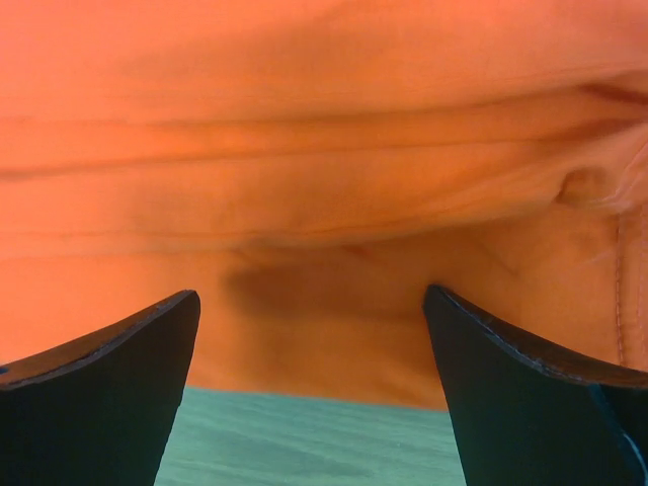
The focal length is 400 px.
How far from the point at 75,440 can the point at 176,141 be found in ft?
0.378

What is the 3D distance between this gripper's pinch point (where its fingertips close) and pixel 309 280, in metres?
0.015

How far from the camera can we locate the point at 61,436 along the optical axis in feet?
0.239

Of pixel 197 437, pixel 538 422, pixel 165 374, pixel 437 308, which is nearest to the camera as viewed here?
pixel 538 422

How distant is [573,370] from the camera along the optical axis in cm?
7.2

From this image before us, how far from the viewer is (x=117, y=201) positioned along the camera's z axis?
0.568ft

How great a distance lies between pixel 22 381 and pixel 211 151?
10.8 cm

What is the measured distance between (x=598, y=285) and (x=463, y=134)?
0.071 meters

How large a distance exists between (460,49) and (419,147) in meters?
0.033

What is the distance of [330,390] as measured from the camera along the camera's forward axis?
0.578 feet

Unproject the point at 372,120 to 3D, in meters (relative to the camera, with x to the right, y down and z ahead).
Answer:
(0.016, -0.044, 0.141)

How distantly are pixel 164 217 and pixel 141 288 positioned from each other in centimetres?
3.8

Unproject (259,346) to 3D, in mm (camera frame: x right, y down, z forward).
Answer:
(-29, 45, 178)

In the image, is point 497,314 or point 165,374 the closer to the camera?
point 165,374

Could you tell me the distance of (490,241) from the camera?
14.4 centimetres

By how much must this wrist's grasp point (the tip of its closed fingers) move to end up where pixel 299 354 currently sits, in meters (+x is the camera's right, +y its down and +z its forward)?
(-0.006, 0.028, 0.025)

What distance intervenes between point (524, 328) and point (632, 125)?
0.251 ft

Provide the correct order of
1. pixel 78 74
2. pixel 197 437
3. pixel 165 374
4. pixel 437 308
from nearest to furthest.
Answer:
pixel 165 374
pixel 437 308
pixel 78 74
pixel 197 437

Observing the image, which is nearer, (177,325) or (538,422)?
(538,422)

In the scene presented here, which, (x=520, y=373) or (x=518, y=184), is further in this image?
(x=518, y=184)

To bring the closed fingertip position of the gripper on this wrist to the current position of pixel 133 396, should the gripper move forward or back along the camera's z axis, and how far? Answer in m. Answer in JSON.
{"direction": "back", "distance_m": 0.051}

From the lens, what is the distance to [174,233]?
0.171m

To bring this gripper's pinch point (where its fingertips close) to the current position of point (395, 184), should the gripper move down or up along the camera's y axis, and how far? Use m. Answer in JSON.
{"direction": "up", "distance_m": 0.041}

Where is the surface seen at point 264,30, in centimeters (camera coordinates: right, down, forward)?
(-2.2, -7.6, 14.0)

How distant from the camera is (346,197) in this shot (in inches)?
5.93

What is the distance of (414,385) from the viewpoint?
0.166 metres

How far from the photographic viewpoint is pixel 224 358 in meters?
0.184
